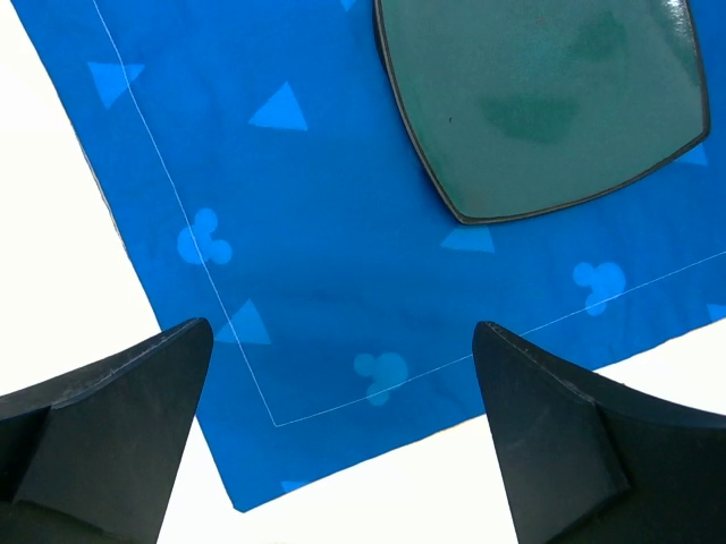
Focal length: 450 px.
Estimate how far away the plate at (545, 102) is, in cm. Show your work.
Real span: about 18.9 cm
Edge pixels: (399, 111), (708, 111)
Apparent span = 708 - 399 = 309 px
Distance = focal length * real span / apparent span = 450 * 18.9 / 309 = 27.5 cm
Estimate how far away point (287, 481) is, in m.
0.291
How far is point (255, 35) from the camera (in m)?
0.265
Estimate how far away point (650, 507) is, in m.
0.062
